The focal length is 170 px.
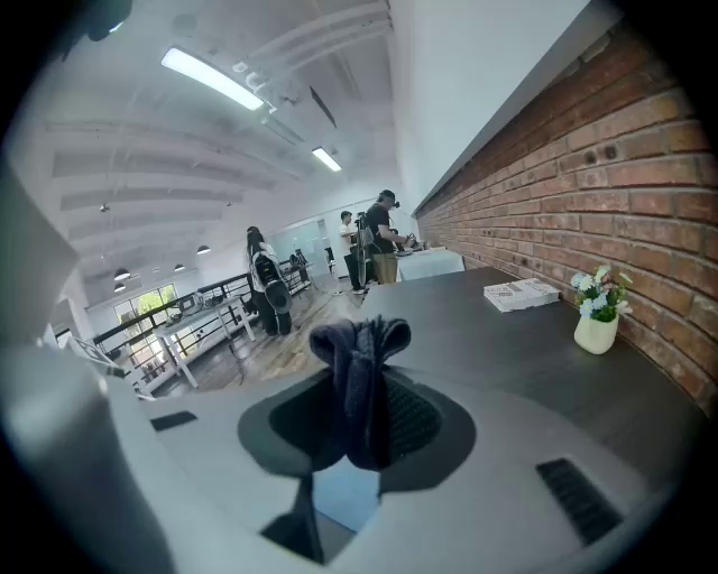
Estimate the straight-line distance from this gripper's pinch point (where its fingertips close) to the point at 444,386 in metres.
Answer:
0.305

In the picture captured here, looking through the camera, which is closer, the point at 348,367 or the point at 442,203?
the point at 348,367

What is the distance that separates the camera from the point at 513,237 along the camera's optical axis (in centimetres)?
63.3

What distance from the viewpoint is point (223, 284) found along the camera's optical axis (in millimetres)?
2766

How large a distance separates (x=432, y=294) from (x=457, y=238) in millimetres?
1056

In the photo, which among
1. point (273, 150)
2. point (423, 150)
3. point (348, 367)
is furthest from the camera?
point (273, 150)

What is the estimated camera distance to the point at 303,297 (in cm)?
417.4

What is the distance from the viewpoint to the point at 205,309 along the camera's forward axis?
1760 mm

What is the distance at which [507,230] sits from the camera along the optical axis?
0.667 m

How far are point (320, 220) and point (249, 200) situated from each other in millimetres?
2526

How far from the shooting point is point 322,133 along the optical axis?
217.7 cm

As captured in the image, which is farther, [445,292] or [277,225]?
[277,225]

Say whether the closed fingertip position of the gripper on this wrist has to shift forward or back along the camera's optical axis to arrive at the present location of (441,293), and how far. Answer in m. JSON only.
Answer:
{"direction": "forward", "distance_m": 0.634}

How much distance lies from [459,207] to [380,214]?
88.5 centimetres

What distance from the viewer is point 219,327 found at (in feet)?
7.953

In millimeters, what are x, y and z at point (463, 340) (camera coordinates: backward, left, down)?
(-404, -287, 156)

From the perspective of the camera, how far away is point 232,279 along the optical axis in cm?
299.9

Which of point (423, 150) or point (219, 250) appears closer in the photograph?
point (423, 150)

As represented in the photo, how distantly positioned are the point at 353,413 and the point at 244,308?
11.608ft

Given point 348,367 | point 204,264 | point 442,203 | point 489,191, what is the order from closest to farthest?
point 348,367, point 489,191, point 442,203, point 204,264

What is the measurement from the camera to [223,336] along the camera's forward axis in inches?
95.14

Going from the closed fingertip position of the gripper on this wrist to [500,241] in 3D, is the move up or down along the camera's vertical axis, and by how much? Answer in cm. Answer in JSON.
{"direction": "up", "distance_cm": 28.0}

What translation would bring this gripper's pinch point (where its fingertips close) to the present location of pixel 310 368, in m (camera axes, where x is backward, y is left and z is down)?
(-1.446, 0.472, 0.798)

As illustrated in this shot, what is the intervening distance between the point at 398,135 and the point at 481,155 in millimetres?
2464

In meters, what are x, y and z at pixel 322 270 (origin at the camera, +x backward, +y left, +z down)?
(-5.237, 1.122, -0.393)

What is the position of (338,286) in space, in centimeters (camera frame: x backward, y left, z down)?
(-448.6, 53.4, 8.6)

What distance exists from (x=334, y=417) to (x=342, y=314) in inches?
104.50
